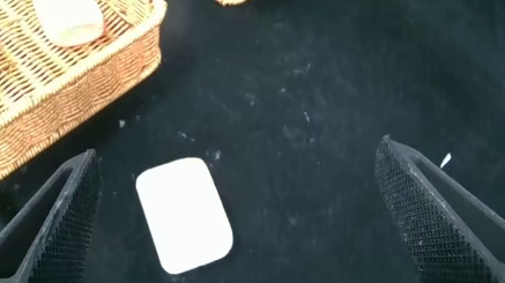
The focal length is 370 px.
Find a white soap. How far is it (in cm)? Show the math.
Position in the image: (177, 192)
Endpoints: (168, 163), (202, 265)
Apparent span = sqrt((202 - 168)^2 + (265 - 163)^2) = 108 px
True span ≈ 8.5 cm
Distance from the camera = focal length * true span / apparent span = 370 * 8.5 / 108 = 29.1 cm
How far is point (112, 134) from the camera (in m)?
0.33
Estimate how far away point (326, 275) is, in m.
0.31
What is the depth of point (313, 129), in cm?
36.4
